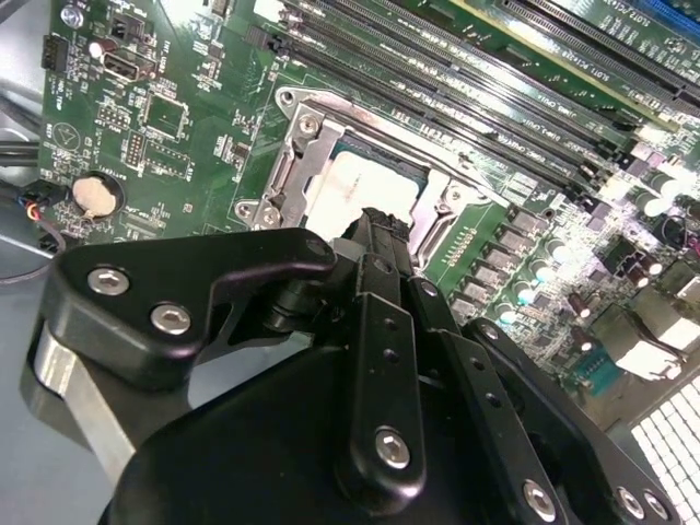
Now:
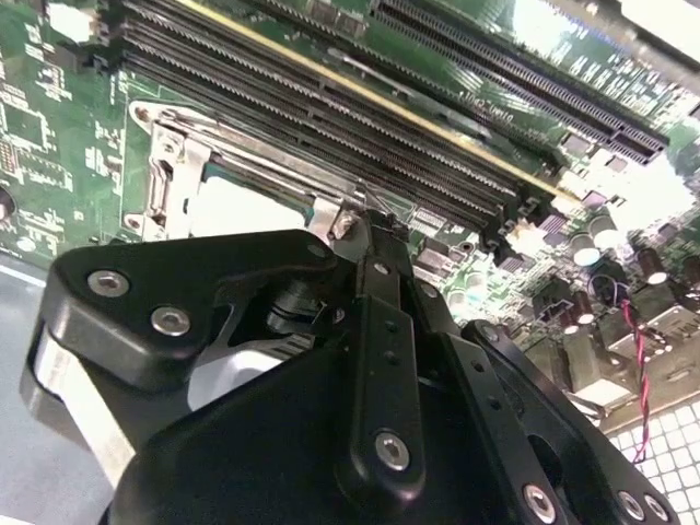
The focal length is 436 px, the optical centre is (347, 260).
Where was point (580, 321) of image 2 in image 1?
[651, 271]
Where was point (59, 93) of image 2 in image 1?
[210, 84]
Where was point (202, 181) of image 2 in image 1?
[331, 158]
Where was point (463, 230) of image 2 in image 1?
[547, 197]
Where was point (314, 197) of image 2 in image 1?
[429, 169]
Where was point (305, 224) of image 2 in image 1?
[417, 196]
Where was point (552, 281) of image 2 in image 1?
[621, 241]
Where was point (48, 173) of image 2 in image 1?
[171, 164]
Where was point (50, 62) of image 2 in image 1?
[213, 56]
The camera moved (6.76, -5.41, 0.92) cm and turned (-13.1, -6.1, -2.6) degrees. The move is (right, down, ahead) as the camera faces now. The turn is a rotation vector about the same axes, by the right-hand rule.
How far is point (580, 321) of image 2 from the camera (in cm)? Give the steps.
Same point in image 1: (651, 271)
Lens distortion: small
With the camera's turn undone = (651, 271) rotated by (13.1, 6.1, 2.6) degrees = (734, 183)
Disparity in x = 734 − 580 = 154 px
Pixels from centre = 734 − 347 = 387 px
Depth = (focal length × move right − pixels from centre × move ahead) / disparity = (436 × 6.76 − 387 × 0.92) / 154 = (2947.36 − 356.04) / 154 = 2591.32 / 154 = 16.8 cm
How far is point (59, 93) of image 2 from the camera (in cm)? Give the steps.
Same point in image 1: (210, 84)
Lens distortion: small
With the camera's turn undone = (210, 84) rotated by (13.1, 6.1, 2.6) degrees = (256, -45)
Disparity in x = 256 − 59 = 197 px
Pixels from centre = 256 − 347 = -91 px
Depth = (focal length × move right − pixels from centre × move ahead) / disparity = (436 × 6.76 − (-91) × 0.92) / 197 = (2947.36 − (-83.72)) / 197 = 3031.08 / 197 = 15.4 cm
